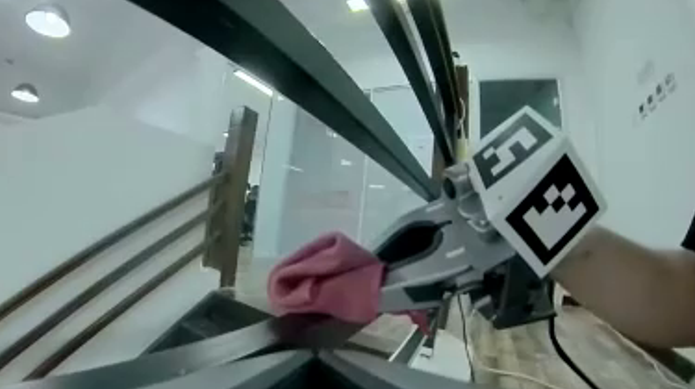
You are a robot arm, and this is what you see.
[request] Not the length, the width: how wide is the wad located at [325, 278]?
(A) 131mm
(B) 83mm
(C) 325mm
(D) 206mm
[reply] B
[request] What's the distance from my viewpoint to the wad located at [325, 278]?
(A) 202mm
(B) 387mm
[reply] A
